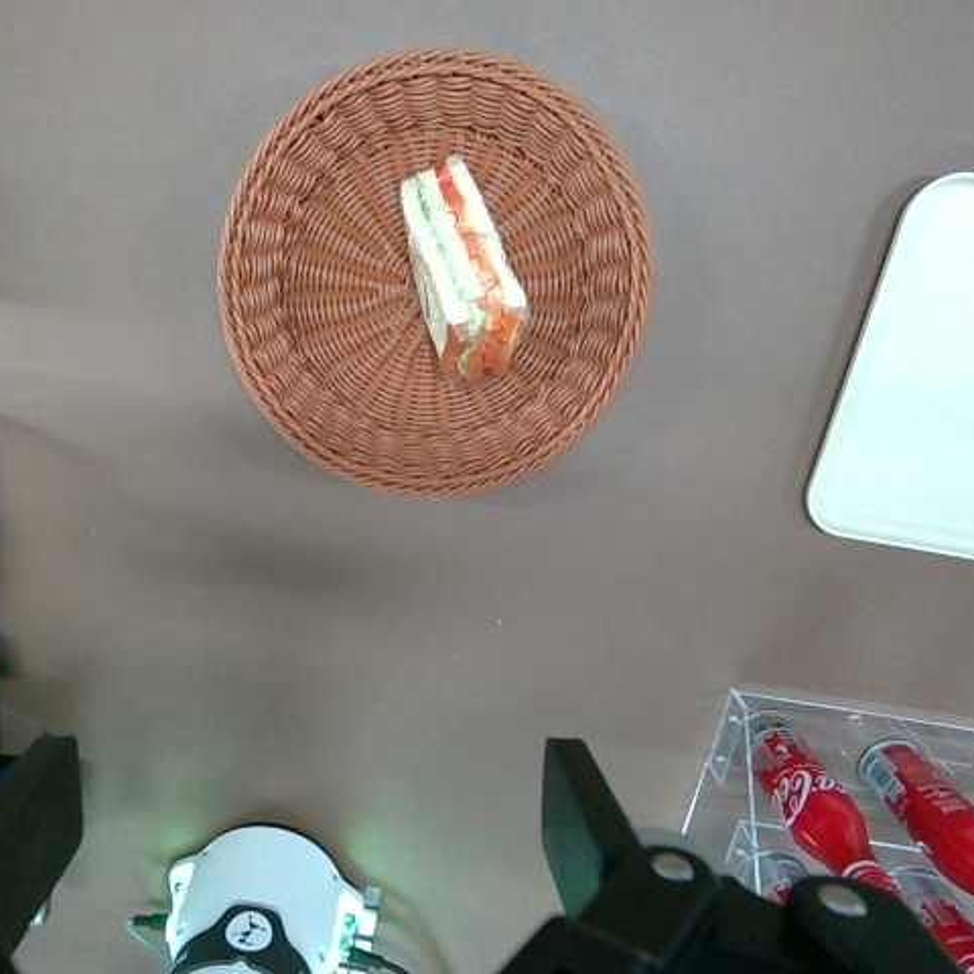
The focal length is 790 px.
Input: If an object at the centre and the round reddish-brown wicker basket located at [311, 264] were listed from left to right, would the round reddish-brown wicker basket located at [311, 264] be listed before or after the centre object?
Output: Before
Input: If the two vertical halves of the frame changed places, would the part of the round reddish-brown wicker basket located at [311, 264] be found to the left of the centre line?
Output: No
